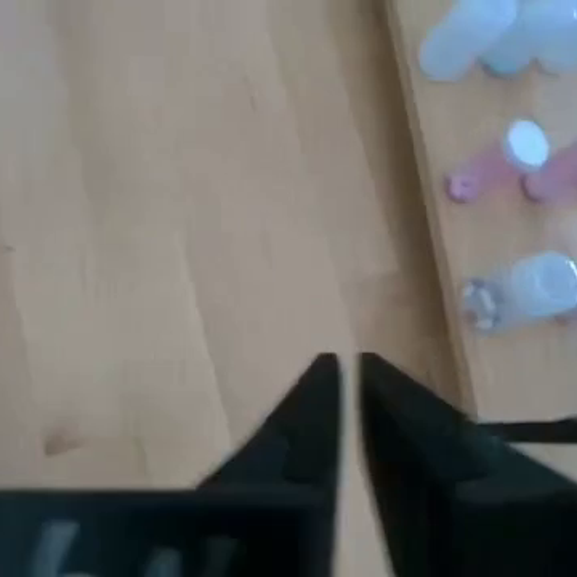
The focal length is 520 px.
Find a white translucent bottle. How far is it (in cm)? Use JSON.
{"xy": [531, 290], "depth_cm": 26.8}
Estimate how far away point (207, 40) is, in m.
0.350
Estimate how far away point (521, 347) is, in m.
0.323
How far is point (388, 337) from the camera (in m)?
0.347
